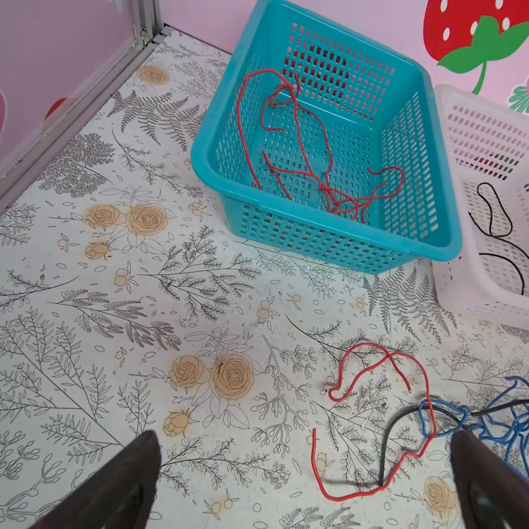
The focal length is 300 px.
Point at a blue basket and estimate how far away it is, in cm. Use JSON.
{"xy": [368, 92], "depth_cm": 48.2}
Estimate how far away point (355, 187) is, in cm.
43.8
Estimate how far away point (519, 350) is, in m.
0.40
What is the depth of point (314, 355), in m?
0.31
